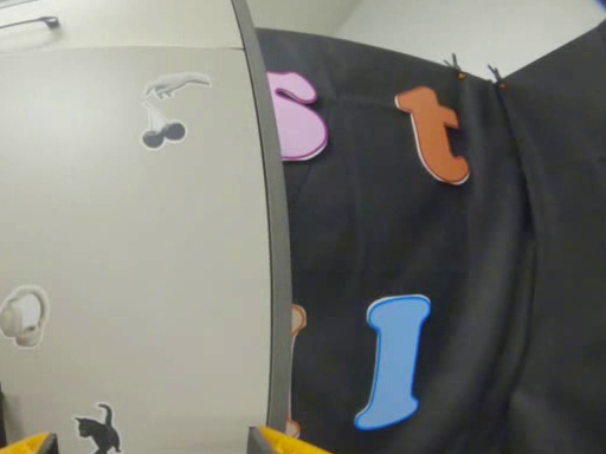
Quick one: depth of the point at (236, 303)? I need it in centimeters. That's 28.4 cm.
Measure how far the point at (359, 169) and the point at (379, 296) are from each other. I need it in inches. Approximately 10.7 in.
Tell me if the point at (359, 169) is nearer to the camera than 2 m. Yes.
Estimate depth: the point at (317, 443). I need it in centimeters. 62.1 cm or so.
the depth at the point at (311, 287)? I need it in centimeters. Close to 65.9 cm.
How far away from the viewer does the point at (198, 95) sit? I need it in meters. It's 0.315 m away.
